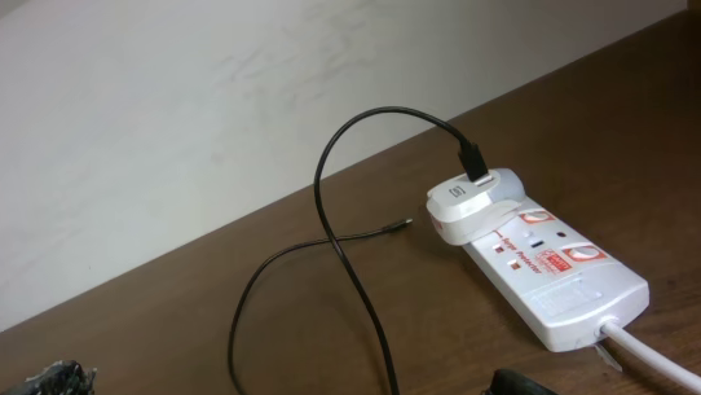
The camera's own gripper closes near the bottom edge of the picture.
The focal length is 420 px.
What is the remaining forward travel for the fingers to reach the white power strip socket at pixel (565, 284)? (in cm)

15.3

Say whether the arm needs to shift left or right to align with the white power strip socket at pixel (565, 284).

right

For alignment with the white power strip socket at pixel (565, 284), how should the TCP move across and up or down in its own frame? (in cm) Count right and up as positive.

[17.1, -6.6]

